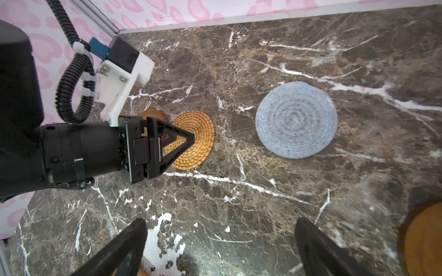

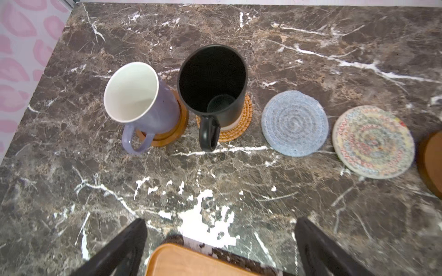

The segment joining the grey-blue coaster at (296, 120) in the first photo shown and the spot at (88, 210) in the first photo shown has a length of 45.8 cm.
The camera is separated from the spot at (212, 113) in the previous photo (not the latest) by 28.7 cm.
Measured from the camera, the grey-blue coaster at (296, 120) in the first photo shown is 21.8 cm away.
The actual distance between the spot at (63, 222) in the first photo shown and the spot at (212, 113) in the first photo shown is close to 43.7 cm.
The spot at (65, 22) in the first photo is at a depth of 15.0 cm.
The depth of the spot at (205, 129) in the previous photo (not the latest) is 27.7 cm.
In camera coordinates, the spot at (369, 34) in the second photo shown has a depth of 27.9 cm.
